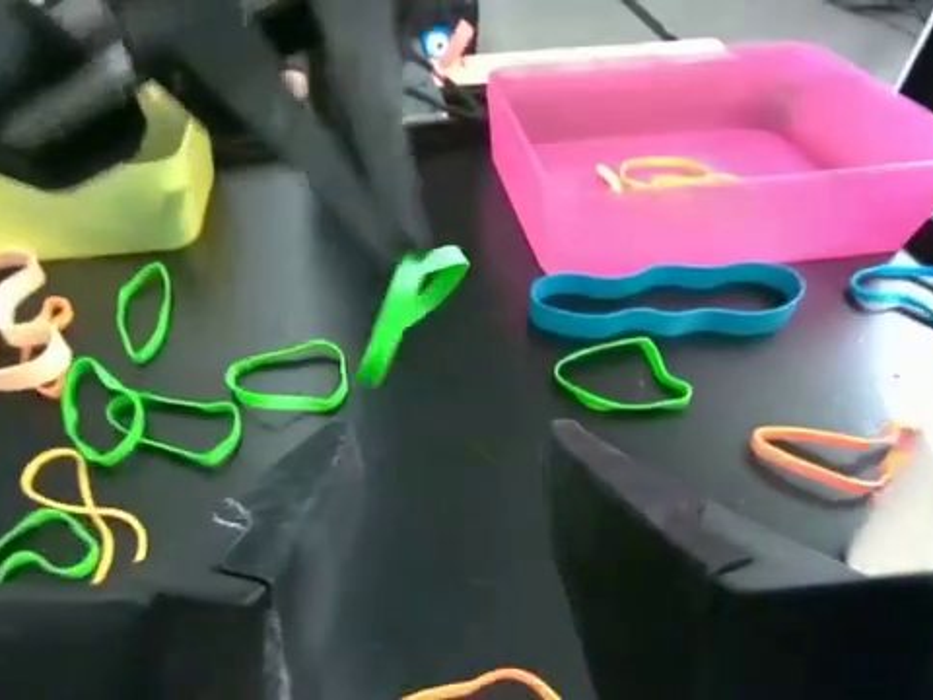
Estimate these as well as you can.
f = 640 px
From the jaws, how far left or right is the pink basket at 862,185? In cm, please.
right by 25

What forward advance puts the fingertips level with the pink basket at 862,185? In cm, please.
26

